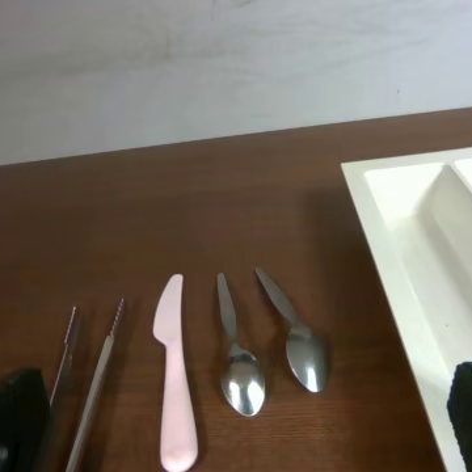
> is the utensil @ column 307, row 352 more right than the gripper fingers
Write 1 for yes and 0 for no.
1
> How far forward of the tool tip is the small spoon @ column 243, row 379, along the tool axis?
Approximately 0.131 m
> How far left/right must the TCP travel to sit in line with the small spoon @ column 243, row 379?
0.005 m left
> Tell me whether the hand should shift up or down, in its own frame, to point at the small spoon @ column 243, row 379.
Down
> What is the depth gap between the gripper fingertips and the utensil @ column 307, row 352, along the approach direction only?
Approximately 0.147 m
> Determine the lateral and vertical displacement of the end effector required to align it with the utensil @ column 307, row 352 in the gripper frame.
0.037 m right; 0.119 m down
